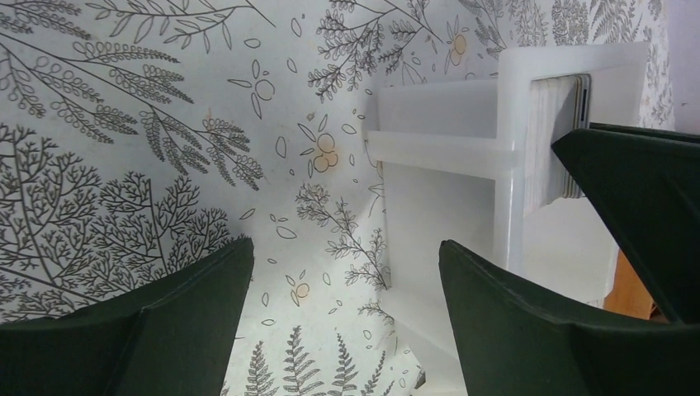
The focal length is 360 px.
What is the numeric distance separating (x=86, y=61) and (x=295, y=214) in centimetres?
9.3

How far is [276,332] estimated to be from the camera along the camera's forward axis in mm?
169

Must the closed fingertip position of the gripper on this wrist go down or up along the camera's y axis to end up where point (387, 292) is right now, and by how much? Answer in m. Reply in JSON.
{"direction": "down", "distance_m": 0.033}

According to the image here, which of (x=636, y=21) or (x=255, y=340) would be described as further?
(x=636, y=21)

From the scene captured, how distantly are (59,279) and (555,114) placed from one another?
188 mm

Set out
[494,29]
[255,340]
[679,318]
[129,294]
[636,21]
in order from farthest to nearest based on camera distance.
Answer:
1. [636,21]
2. [494,29]
3. [255,340]
4. [679,318]
5. [129,294]

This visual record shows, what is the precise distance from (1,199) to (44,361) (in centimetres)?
8.3

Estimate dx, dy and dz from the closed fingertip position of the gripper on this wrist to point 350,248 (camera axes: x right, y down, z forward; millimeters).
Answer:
(1, 6, 37)

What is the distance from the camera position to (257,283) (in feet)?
0.519

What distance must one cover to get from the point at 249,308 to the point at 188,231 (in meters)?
0.046

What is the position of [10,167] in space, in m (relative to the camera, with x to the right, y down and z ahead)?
(-0.100, -0.010, 0.103)

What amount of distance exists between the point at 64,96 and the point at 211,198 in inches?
2.16

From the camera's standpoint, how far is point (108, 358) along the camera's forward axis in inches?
2.39

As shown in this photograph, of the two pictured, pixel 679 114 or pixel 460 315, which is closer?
pixel 460 315

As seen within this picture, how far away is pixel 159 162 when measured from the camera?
125 millimetres

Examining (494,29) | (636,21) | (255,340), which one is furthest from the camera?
(636,21)

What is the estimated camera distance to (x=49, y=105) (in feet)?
0.344

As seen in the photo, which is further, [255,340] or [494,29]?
[494,29]

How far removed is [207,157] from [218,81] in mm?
29

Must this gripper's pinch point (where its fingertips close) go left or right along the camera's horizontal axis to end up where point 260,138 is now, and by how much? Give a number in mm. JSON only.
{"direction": "left", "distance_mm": 35}

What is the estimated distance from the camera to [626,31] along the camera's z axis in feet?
1.131

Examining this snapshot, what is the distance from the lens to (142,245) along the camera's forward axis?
12.7cm

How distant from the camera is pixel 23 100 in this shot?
101 mm

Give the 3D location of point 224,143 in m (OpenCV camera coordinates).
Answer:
(-0.049, -0.022, 0.138)

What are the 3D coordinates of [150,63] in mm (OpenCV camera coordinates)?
(-67, -46, 118)

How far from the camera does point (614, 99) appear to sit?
6.48 inches

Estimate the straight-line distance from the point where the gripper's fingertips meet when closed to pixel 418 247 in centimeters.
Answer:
4.7
